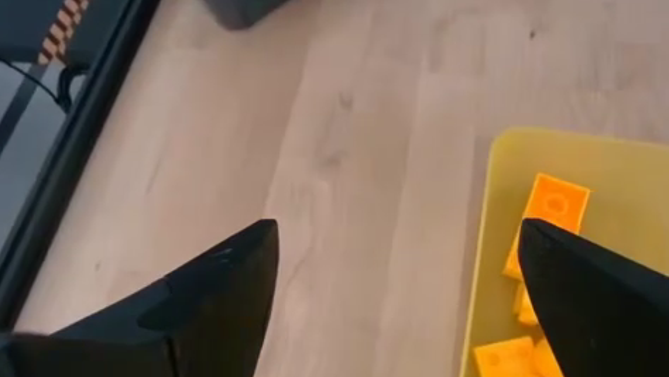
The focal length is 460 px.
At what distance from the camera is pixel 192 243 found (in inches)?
12.84

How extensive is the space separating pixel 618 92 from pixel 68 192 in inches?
16.06

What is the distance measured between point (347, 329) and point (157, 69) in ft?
0.871

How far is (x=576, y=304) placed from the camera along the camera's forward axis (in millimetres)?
82

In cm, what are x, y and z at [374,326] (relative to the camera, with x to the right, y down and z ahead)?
(2.5, 8.5, 28.3)

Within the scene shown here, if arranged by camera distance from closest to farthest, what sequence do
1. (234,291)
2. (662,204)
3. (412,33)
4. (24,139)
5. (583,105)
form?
(234,291), (662,204), (583,105), (412,33), (24,139)

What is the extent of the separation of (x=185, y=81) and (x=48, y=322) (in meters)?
0.202

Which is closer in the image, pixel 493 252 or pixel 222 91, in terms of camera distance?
pixel 493 252

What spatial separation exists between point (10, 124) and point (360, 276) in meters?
1.646

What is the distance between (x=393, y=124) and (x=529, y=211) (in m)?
0.113

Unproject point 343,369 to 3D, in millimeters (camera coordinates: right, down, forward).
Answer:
(6, 108, 278)

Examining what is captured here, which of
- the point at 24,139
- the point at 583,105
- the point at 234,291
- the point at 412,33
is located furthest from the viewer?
the point at 24,139

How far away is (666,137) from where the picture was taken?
28.7cm

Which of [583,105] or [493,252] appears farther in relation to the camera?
[583,105]

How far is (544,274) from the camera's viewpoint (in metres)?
0.094

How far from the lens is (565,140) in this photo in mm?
239

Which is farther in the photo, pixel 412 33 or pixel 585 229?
pixel 412 33

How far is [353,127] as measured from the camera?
334 millimetres

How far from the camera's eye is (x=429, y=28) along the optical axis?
0.353 m

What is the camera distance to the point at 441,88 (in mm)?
332

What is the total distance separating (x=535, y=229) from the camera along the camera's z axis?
0.098m

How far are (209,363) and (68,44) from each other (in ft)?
5.725

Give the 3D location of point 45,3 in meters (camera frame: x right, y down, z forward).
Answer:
(-1.010, -0.649, 1.609)
